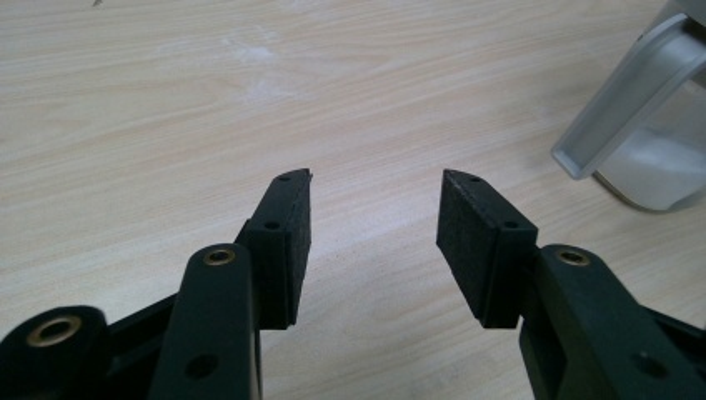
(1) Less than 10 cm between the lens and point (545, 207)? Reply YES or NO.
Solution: NO.
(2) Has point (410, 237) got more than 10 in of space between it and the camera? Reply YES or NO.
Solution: NO.
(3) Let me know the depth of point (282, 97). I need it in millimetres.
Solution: Around 230 mm.
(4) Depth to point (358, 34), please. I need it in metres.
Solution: Around 0.279 m.
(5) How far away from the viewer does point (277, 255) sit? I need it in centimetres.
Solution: Around 7.9 cm.
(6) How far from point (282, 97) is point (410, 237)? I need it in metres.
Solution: Around 0.123 m.
